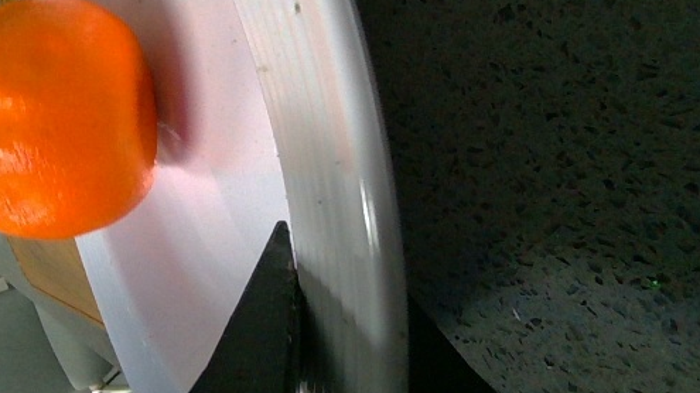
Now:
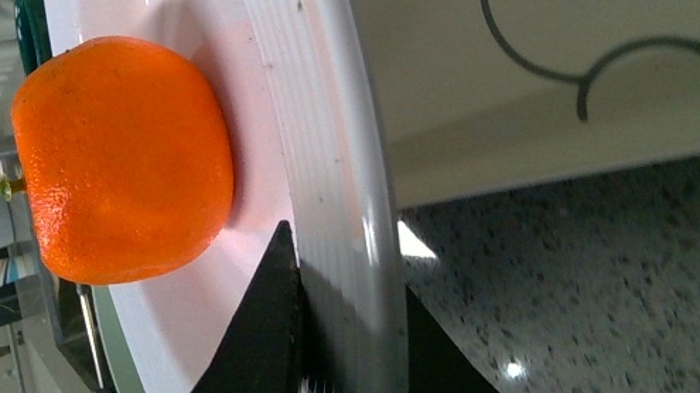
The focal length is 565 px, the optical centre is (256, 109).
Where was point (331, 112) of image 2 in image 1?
moved
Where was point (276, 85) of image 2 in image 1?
moved
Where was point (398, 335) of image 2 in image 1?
on the gripper
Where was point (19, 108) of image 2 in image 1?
moved
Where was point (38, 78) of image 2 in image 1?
moved
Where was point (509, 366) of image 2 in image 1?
out of view
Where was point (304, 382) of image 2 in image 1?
on the gripper
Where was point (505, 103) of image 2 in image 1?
out of view
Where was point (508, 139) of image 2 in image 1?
out of view
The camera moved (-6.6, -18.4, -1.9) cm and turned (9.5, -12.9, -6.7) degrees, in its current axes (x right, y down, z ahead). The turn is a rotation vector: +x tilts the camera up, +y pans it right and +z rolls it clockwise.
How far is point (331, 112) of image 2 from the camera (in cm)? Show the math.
Match in image 1: it moved, so can't triangulate
Estimated depth ≈ 6.2 cm
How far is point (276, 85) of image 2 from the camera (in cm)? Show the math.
Match in image 1: it moved, so can't triangulate
Estimated depth ≈ 7.2 cm
